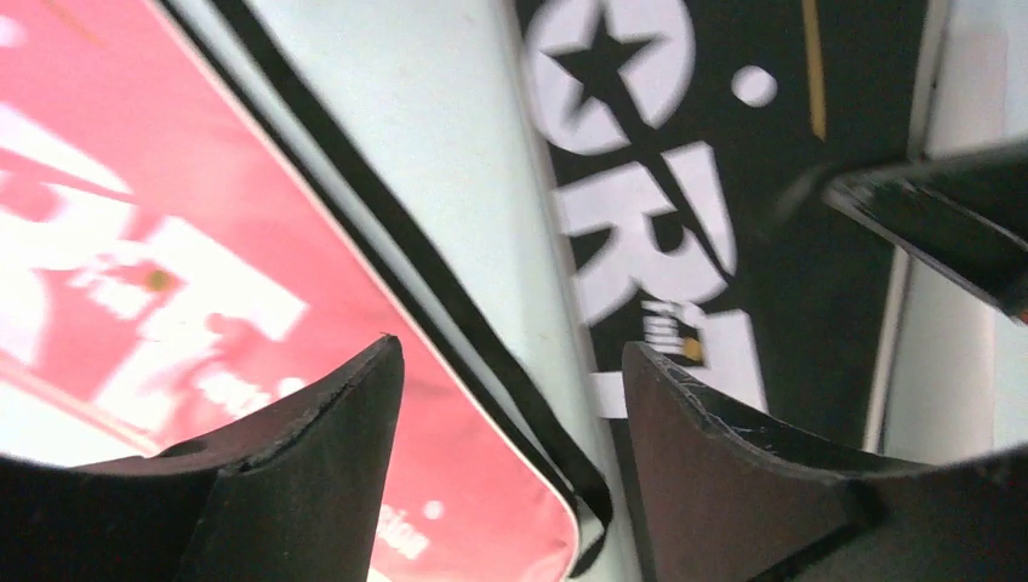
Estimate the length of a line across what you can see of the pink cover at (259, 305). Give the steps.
True size ≈ 15.5 cm
Opposite edges: (106, 432), (345, 235)
Apparent size = √((345 - 106)² + (432 - 235)²) = 310 px
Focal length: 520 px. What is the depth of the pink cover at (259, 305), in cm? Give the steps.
Distance = focal length × true size / apparent size = 520 × 15.5 / 310 = 26.0 cm
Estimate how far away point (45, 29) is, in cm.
24.8
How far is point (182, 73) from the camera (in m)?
0.268
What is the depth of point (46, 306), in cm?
24.9
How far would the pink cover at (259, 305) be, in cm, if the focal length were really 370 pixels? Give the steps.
Distance = focal length × true size / apparent size = 370 × 15.5 / 310 = 18.5 cm
